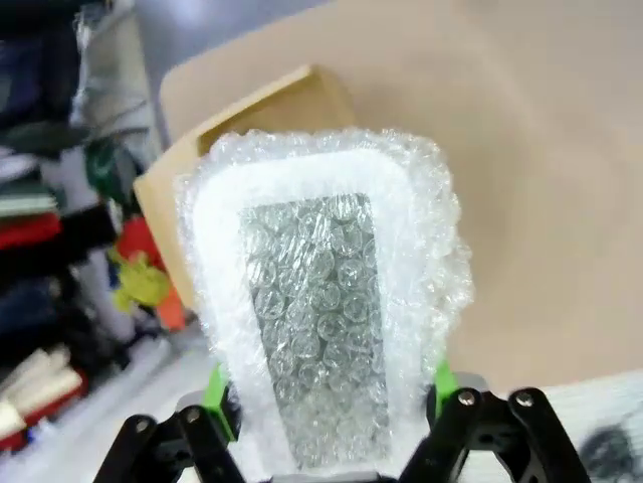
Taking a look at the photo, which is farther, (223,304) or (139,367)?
(139,367)

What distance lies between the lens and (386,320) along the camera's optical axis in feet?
0.35

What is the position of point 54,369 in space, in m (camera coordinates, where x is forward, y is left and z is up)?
(1.078, 1.047, -0.471)

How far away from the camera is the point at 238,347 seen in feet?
0.36

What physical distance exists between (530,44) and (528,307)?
1.134 ft

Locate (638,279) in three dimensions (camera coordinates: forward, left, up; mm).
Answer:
(380, -443, -45)

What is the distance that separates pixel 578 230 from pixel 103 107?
2.12 meters

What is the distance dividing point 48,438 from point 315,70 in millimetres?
1836

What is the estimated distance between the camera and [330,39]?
0.42 metres

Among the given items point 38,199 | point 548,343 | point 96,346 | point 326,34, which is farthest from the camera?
point 96,346

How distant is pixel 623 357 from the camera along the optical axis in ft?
1.36

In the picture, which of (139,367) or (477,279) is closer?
(477,279)

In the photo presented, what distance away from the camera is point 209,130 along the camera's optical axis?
42.8 cm

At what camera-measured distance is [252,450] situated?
11.9cm

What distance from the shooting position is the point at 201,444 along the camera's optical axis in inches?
3.37

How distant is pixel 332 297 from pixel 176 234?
49.0cm

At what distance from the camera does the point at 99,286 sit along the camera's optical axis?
2.09m

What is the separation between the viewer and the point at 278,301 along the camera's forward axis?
10.7 centimetres

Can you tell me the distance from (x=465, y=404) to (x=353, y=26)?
451 mm

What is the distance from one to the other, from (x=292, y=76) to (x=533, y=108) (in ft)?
0.95

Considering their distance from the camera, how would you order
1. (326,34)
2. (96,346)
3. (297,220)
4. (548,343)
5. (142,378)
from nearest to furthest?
(297,220)
(326,34)
(548,343)
(142,378)
(96,346)

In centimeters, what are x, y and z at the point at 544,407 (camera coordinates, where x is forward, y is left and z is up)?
(8.7, -6.4, -4.7)

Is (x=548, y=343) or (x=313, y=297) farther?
(x=548, y=343)
